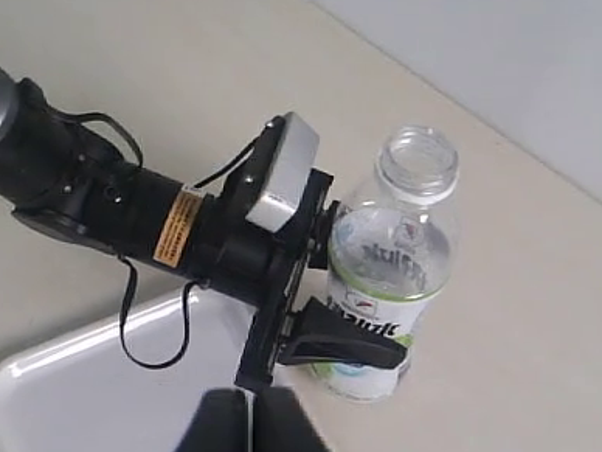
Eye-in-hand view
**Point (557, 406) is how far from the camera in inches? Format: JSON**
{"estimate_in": 22.6}

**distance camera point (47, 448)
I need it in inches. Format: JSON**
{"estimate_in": 20.0}

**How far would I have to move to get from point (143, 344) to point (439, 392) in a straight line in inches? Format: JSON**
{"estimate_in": 8.7}

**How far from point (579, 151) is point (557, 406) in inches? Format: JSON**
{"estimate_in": 9.3}

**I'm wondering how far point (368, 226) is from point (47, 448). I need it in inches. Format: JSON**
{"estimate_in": 10.7}

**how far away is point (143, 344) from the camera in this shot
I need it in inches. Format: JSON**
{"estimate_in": 22.3}

